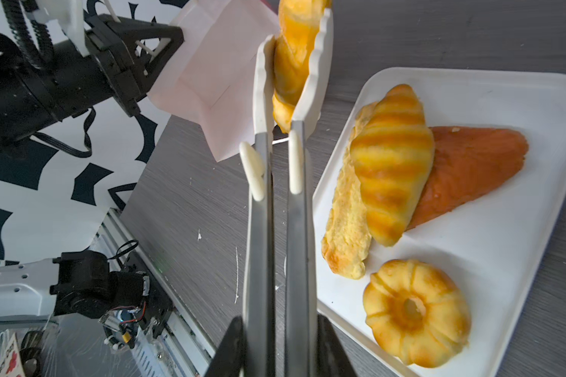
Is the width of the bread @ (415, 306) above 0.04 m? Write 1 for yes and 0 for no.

1

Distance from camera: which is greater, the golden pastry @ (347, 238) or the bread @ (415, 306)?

The golden pastry is the more distant one.

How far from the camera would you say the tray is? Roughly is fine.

That's 0.24 m.

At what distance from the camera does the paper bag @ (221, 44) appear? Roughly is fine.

That's 0.31 m.

